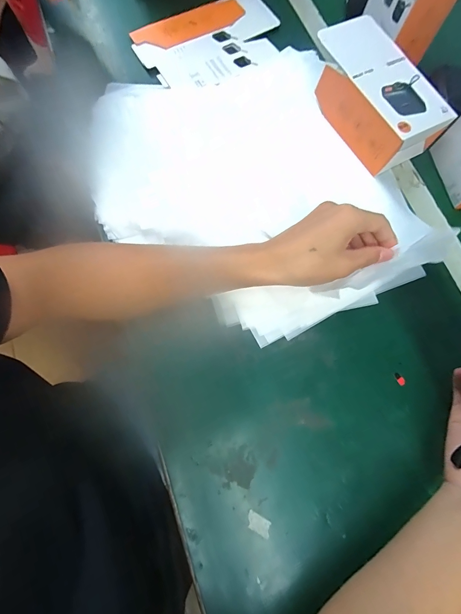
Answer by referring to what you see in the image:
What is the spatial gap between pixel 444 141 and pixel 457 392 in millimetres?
342

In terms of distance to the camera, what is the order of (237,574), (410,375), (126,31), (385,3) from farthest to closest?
(126,31) → (385,3) → (410,375) → (237,574)

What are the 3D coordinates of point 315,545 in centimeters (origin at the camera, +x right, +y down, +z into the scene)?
(8.2, 22.9, 30.8)

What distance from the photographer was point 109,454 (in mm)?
366

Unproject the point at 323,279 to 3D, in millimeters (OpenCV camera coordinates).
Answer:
(95, -28, 324)

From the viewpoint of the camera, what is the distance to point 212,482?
0.32 m

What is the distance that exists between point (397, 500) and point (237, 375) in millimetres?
198

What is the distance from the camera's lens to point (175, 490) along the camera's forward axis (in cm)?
31.7

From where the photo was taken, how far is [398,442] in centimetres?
33.6

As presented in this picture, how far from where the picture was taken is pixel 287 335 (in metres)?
0.37

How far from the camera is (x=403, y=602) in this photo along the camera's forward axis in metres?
0.25

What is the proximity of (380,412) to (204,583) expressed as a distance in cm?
23.9

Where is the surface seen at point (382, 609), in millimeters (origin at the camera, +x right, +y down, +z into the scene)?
(118, 235, 249)

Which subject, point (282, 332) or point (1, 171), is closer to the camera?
point (282, 332)

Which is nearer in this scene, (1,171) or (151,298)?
(151,298)

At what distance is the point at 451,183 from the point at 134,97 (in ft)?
1.51

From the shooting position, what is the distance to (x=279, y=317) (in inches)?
14.57

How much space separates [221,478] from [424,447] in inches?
8.41

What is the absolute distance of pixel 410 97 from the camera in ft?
1.29

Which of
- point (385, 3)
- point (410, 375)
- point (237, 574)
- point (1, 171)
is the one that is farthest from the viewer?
point (1, 171)

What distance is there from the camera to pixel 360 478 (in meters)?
0.33

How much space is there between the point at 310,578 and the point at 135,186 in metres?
0.63
